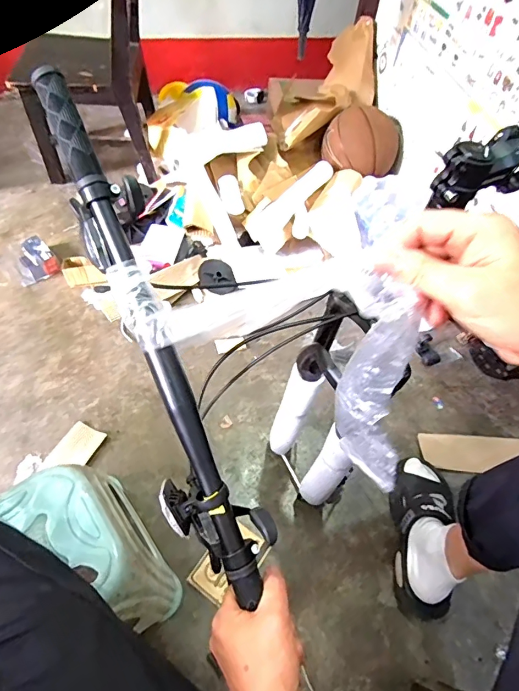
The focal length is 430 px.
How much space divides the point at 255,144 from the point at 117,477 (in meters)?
0.977

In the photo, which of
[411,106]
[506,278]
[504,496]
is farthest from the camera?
[411,106]

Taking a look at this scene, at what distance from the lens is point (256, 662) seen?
1.235 feet

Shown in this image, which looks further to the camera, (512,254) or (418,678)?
(418,678)

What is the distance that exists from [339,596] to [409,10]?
4.834ft

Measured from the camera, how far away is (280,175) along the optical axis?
4.122ft

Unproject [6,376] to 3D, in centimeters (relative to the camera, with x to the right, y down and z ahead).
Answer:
(-56.8, 7.0, 97.3)

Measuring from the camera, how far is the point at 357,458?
1.518 feet

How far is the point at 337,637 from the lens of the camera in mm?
722

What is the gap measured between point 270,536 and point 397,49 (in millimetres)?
1441

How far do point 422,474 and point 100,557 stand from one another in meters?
0.603

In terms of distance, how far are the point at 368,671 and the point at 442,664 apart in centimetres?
13.1

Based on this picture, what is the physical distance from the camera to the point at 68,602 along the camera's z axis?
47.5 centimetres

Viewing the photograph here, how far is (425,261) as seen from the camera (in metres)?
0.283

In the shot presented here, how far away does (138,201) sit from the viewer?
0.452 metres

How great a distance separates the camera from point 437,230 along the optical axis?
28.1cm

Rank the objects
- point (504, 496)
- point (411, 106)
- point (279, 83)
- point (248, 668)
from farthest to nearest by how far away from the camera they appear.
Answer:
point (279, 83) → point (411, 106) → point (504, 496) → point (248, 668)

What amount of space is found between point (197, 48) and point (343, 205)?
3.239 feet

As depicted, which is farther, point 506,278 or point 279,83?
point 279,83

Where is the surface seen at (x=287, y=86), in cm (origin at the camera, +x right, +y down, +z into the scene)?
(9.5, -87.0, 145.7)

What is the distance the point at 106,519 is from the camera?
613mm

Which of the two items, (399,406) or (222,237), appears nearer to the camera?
(399,406)

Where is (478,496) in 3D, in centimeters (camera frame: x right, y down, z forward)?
(31.5, 21.8, 62.4)
